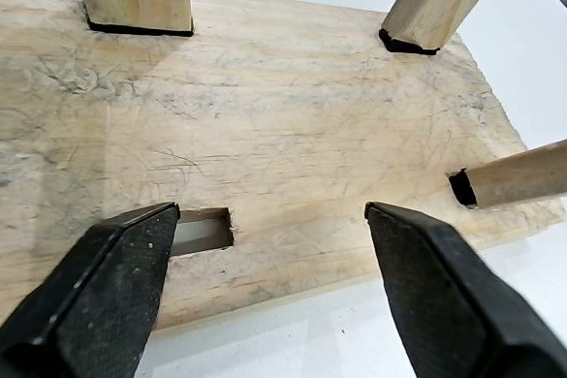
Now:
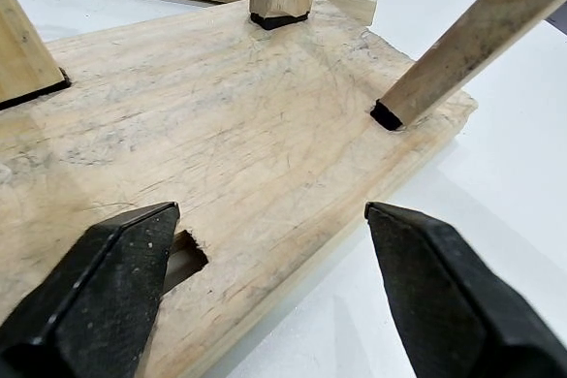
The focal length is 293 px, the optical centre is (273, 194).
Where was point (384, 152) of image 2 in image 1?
[390, 69]
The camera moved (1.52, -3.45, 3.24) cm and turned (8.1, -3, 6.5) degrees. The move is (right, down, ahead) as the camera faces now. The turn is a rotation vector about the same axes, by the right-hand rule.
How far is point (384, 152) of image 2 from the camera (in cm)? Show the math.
Same point in image 1: (390, 69)
Lens distortion: small
With the camera's turn undone = (390, 69) rotated by (-8.1, 3, -6.5) degrees = (389, 101)
Disparity in y = 101 − 152 = -51 px
Pixels from centre = 101 − 194 = -93 px
Depth = (focal length × move down − pixels from centre × move ahead) ÷ disparity = (293 × (-3.45) − (-93) × 3.24) ÷ (-51) = (-1010.85 − (-301.32)) ÷ (-51) = -709.53 ÷ (-51) = 13.9 cm
